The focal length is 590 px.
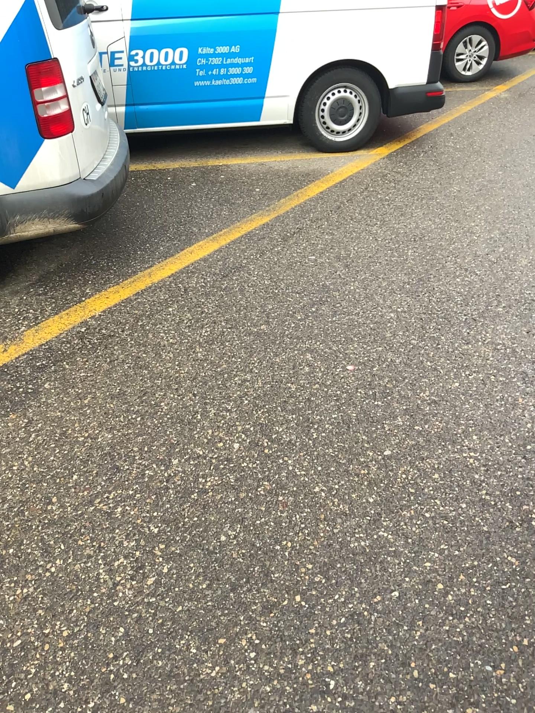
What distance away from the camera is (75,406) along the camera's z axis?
229 centimetres

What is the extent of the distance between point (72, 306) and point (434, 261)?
195cm

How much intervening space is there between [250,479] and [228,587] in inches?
16.0

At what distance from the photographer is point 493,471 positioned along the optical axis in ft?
6.39

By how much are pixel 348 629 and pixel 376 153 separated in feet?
13.9

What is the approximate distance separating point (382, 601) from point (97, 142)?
98.2 inches

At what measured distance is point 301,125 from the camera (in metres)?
4.89

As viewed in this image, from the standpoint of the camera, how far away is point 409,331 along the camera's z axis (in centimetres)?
270

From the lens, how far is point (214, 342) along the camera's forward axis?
2650 mm

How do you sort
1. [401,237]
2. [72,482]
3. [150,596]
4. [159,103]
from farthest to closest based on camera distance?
1. [159,103]
2. [401,237]
3. [72,482]
4. [150,596]

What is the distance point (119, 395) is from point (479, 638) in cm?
150

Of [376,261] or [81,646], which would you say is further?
[376,261]

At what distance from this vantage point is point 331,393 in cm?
234

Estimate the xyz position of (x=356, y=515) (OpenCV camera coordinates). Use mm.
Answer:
(278, 512, 1821)

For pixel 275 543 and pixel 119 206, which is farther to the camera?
pixel 119 206

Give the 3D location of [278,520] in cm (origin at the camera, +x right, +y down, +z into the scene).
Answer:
(4, 53, 181)

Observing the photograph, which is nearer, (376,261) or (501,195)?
(376,261)

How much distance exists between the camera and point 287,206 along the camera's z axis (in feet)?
13.2

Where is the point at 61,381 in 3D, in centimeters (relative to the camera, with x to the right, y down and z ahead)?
(-84, 13, 242)

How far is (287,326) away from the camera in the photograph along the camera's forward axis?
2.76 meters

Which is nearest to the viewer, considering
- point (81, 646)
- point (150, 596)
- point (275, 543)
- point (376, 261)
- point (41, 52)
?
point (81, 646)

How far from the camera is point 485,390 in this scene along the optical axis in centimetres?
231

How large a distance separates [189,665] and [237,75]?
4.19 m
